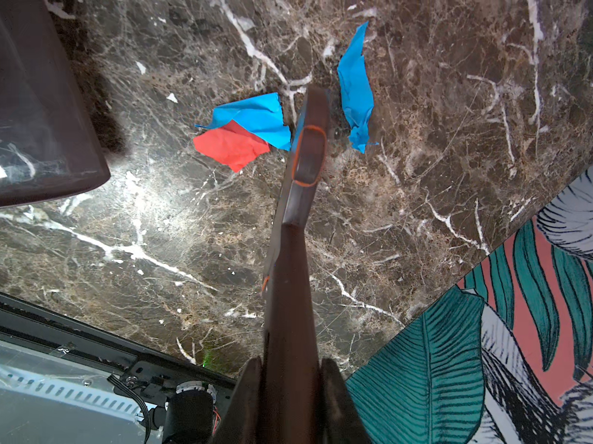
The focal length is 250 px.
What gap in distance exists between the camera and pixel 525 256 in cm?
44.5

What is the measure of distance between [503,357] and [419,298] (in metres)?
0.142

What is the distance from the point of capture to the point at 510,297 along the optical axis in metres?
0.425

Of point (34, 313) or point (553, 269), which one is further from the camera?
point (553, 269)

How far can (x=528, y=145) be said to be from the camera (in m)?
0.340

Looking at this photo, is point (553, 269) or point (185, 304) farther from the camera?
point (553, 269)

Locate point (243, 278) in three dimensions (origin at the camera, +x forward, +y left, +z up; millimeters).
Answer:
(311, 67, -68)

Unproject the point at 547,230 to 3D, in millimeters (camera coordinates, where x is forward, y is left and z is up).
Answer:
(444, -433, -14)

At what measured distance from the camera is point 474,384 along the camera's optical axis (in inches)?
15.41

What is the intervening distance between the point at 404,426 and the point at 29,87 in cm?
60.8

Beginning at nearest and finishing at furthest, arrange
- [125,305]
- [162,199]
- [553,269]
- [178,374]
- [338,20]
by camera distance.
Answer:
[338,20] → [162,199] → [125,305] → [178,374] → [553,269]

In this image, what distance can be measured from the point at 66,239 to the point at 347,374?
45.8 cm

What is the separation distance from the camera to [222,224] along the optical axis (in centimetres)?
27.4

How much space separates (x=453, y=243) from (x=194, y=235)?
365 millimetres

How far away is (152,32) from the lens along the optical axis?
0.639ft

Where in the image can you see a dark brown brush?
[305, 154]

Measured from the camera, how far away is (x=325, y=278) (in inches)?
13.61

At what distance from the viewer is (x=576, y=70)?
12.23 inches
